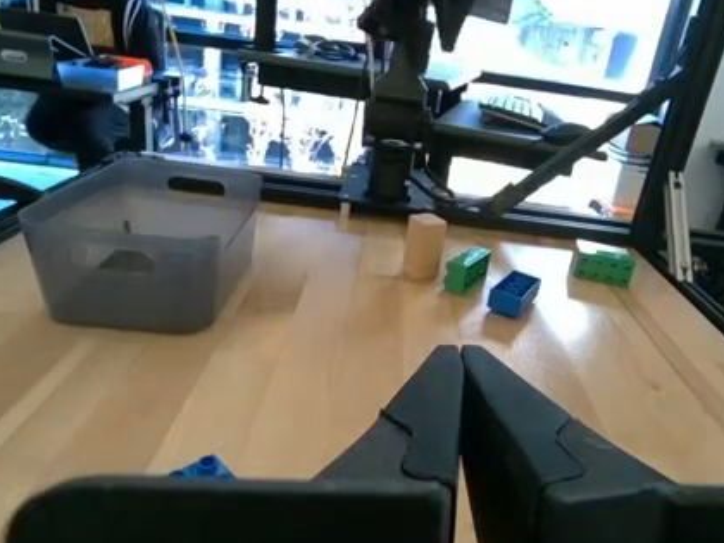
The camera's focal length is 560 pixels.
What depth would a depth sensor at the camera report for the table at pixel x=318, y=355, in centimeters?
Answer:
46.0
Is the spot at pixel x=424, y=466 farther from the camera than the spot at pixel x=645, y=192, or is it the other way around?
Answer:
spot at pixel x=645, y=192
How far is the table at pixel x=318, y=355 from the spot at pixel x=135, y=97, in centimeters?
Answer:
202.9
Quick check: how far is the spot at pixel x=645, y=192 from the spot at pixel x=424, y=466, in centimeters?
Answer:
79.9
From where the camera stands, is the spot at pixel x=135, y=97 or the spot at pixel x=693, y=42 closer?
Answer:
spot at pixel x=693, y=42
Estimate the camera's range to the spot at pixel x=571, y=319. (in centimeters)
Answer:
55.5
